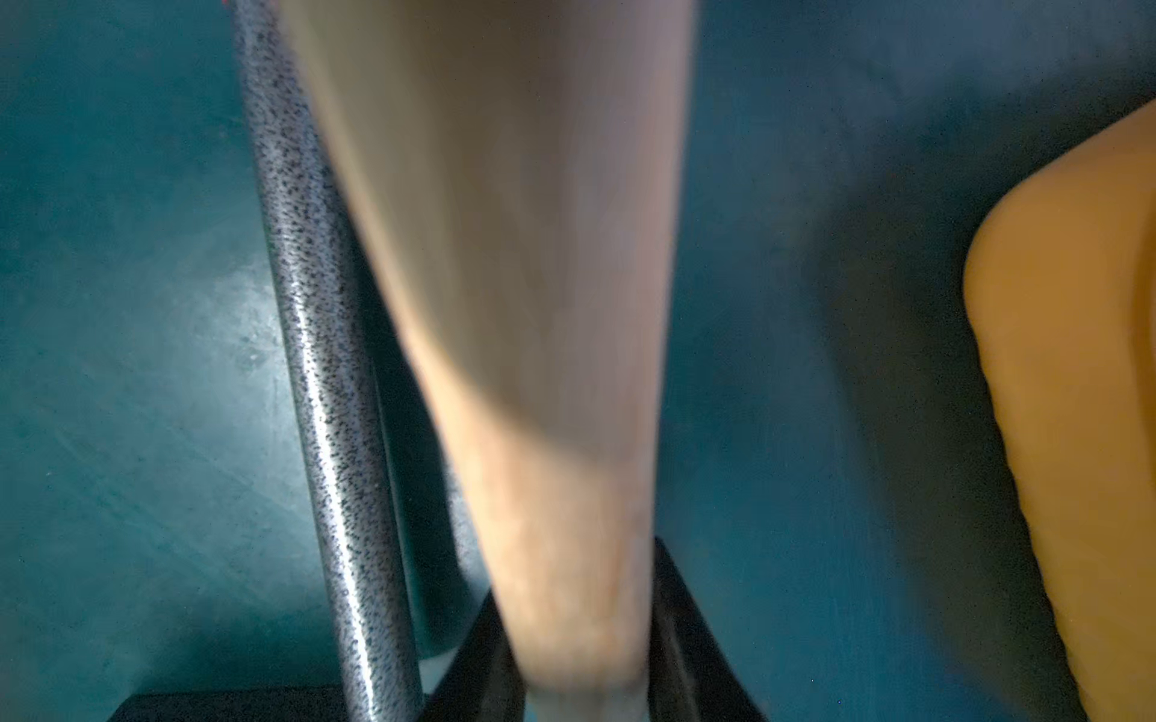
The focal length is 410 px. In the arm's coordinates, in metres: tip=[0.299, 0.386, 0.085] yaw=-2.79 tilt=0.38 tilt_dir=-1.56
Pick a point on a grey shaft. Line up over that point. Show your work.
Grey shaft: at (307, 221)
Where the gripper would land: (555, 467)
Offset right in the picture ≈ -0.074 m
Offset up in the picture ≈ 0.082 m
Picture right, in the arm's axes = (cos(yaw), sin(yaw)) = (cos(-2.79), sin(-2.79)) = (-0.939, -0.344)
Picture up, in the arm's axes = (-sin(yaw), cos(yaw)) = (0.344, -0.939)
Move = offset right · picture right + offset up · picture up = -0.074 · (-0.939, -0.344) + 0.082 · (0.344, -0.939) = (0.098, -0.052) m
Goal = tip + move = (0.299, 0.386) + (0.098, -0.052) = (0.397, 0.334) m
Distance to move = √(0.098² + (-0.052)²) = 0.111 m
Lined up before moving (within 0.02 m)? 0.111 ≥ 0.02, so no
